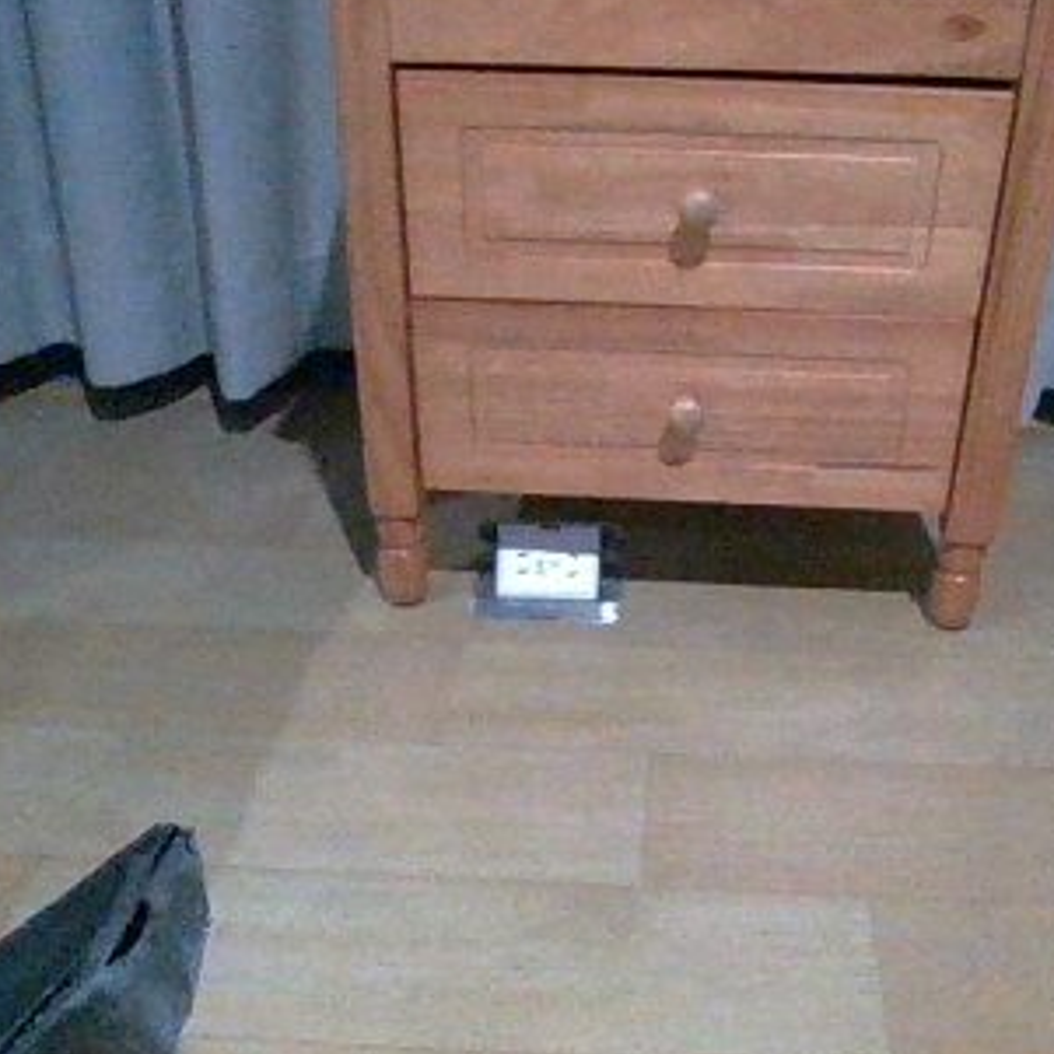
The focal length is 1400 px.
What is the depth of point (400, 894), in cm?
81.8
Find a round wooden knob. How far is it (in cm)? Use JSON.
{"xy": [681, 435], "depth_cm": 95.0}
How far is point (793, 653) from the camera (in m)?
1.032
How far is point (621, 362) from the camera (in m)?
0.936
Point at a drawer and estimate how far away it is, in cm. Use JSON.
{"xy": [555, 187], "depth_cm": 86.9}
